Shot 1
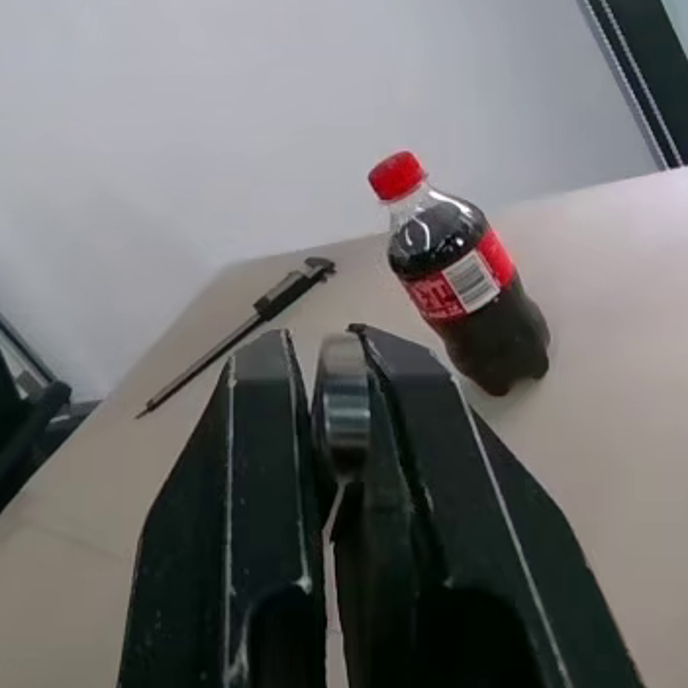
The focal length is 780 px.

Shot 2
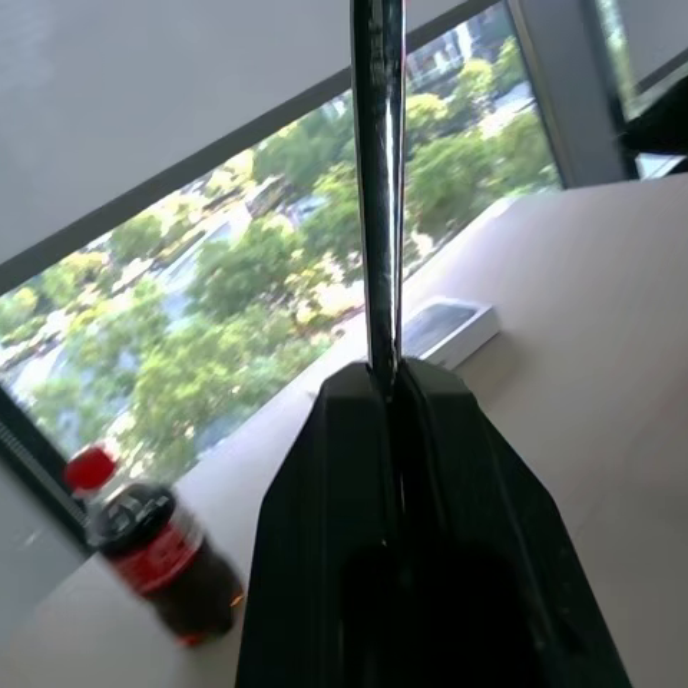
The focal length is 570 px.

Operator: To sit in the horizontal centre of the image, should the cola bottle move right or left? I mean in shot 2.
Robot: Right.
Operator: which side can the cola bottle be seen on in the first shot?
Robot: Right.
